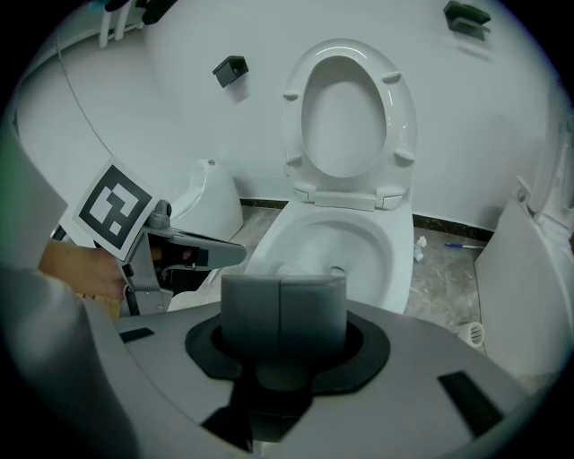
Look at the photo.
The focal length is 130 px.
The spot at x=265, y=165 sits 932 millimetres from the camera.
The depth at the spot at x=368, y=248 is 385 millimetres.
The spot at x=230, y=211 appears at a camera distance of 981 millimetres.
Subtracting the depth of the spot at x=184, y=286 from that of the spot at x=270, y=265 gives 187 millimetres.
The spot at x=173, y=186 is at a depth of 1200 millimetres.
From where the picture was taken, the spot at x=360, y=192 is about 339 millimetres away.
